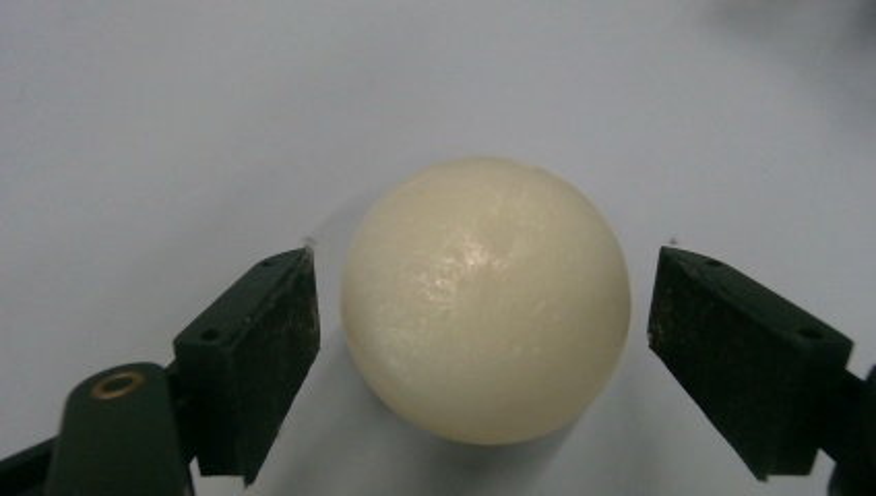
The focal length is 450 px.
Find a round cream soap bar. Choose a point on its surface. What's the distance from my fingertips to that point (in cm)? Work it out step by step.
Where the fingertips would meet: pixel (478, 273), depth ≈ 11.2 cm
Round cream soap bar: pixel (484, 292), depth ≈ 9.3 cm
Ahead = object depth - fingertip depth = 9.3 - 11.2 = -1.9 cm
Right of the fingertips ≈ -0.1 cm
Down from the fingertips ≈ 0.3 cm
Straight-line distance = sqrt(ahead^2 + right^2 + down^2) = sqrt((-1.9)^2 + (-0.1)^2 + 0.3^2) = 1.9 cm
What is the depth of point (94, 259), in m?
0.131
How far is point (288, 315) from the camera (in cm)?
8.1
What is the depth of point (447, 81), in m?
0.160
